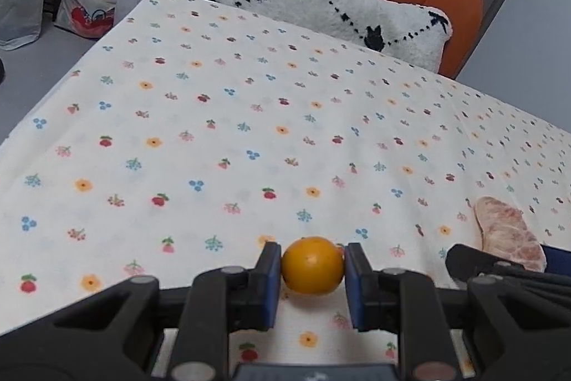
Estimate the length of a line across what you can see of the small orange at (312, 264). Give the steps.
Actual size ≈ 2.1 cm
Edge pixels: (312, 236), (312, 294)
Apparent size = 294 − 236 = 58 px
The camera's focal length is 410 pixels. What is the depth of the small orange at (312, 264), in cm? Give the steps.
Depth = focal length × actual size ÷ apparent size = 410 × 2.1 ÷ 58 = 14.8 cm
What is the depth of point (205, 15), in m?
0.33
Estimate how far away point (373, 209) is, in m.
0.23
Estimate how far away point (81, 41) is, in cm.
142.9
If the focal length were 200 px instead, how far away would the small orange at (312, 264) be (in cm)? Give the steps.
Depth = focal length × actual size ÷ apparent size = 200 × 2.1 ÷ 58 = 7.2 cm
